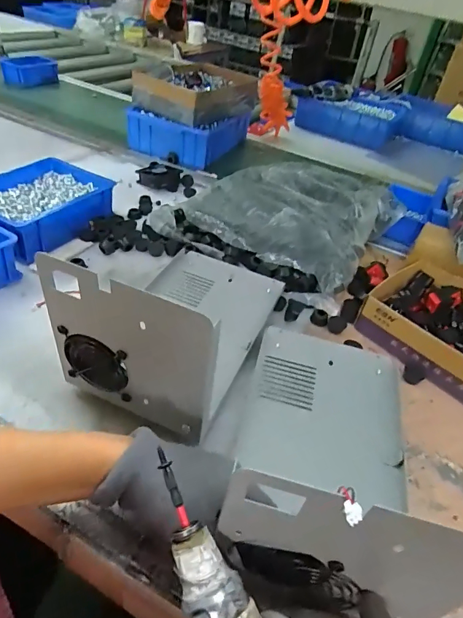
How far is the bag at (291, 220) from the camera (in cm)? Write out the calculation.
Endpoints: (157, 209), (353, 278)
True span ≈ 35.4 cm
Apparent span = √((353 - 157)² + (278 - 209)²) = 208 px
Focal length ≈ 420 px
Depth = focal length · true span / apparent span = 420 · 35.4 / 208 = 71.5 cm
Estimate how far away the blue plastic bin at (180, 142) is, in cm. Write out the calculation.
Endpoints: (126, 127), (246, 134)
True span ≈ 28.6 cm
Apparent span = √((246 - 126)² + (134 - 127)²) = 120 px
Depth = focal length · true span / apparent span = 420 · 28.6 / 120 = 100.1 cm
